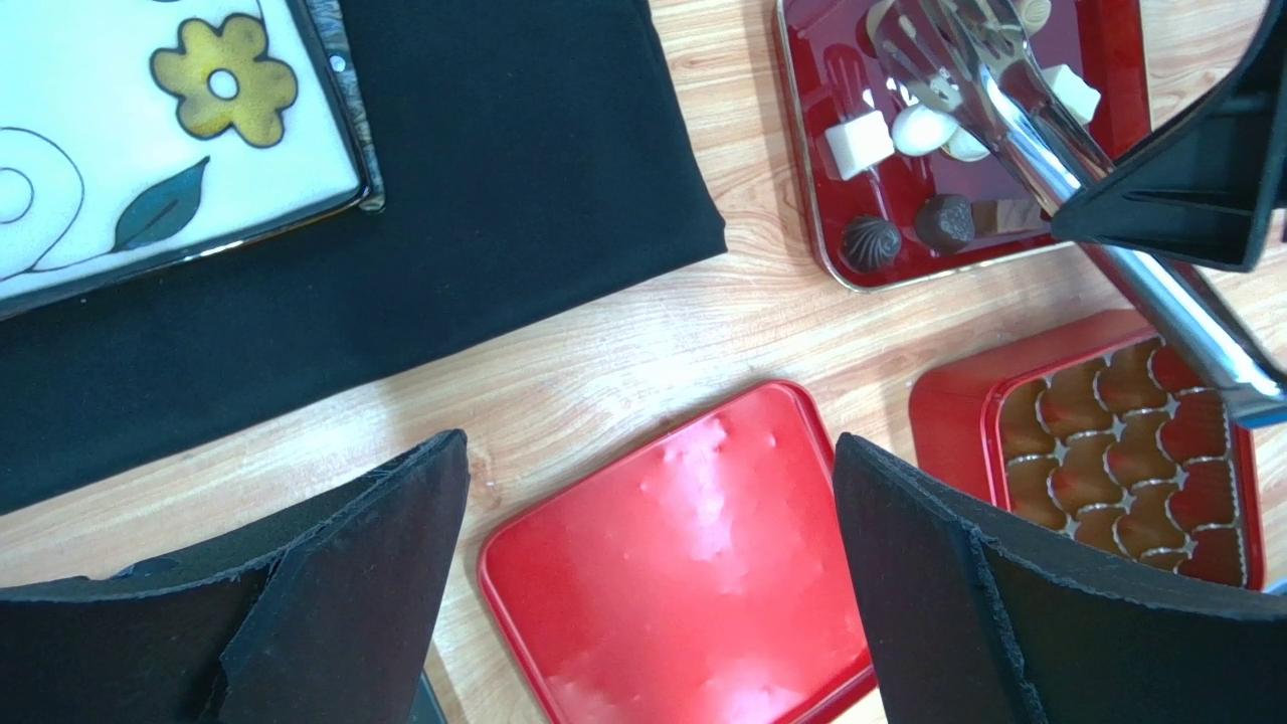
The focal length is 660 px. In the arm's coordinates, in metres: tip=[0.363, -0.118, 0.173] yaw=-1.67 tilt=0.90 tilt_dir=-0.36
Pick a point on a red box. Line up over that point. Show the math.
Red box: pixel (1172, 433)
Spot straight below the gripper: (545, 401)
Error right in the picture ~ 0.359 m
Error up in the picture ~ -0.022 m
Picture right, in the arm's axes = (cos(yaw), sin(yaw)) = (cos(-1.67), sin(-1.67)) = (-0.099, -0.995)
Picture up, in the arm's axes = (-sin(yaw), cos(yaw)) = (0.995, -0.099)
Move = error right * picture right + error up * picture up = 0.359 * (-0.099, -0.995) + (-0.022) * (0.995, -0.099) = (-0.057, -0.355) m
Goal = tip + move = (0.363, -0.118) + (-0.057, -0.355) = (0.306, -0.473) m
Distance to move = sqrt((-0.057)**2 + (-0.355)**2) = 0.360 m
Lined up before moving (within 0.02 m)? 0.360 >= 0.02, so no
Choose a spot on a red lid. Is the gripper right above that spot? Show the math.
Red lid: pixel (668, 589)
Spot straight below the gripper: (545, 401)
Error right in the picture ~ 0.063 m
Error up in the picture ~ -0.096 m
Picture right, in the arm's axes = (cos(yaw), sin(yaw)) = (cos(-1.67), sin(-1.67)) = (-0.099, -0.995)
Picture up, in the arm's axes = (-sin(yaw), cos(yaw)) = (0.995, -0.099)
Move = error right * picture right + error up * picture up = 0.063 * (-0.099, -0.995) + (-0.096) * (0.995, -0.099) = (-0.102, -0.053) m
Goal = tip + move = (0.363, -0.118) + (-0.102, -0.053) = (0.261, -0.171) m
Distance to move = sqrt((-0.102)**2 + (-0.053)**2) = 0.115 m
Lined up (within 0.02 m)? 0.115 >= 0.02, so no
